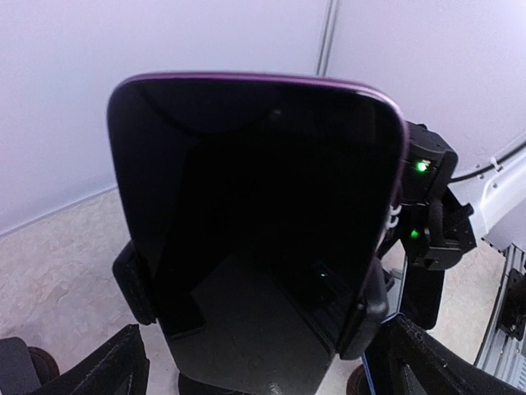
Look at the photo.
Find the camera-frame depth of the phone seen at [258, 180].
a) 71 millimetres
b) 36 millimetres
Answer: a
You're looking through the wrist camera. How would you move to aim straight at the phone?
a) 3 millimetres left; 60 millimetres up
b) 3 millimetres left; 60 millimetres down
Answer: a
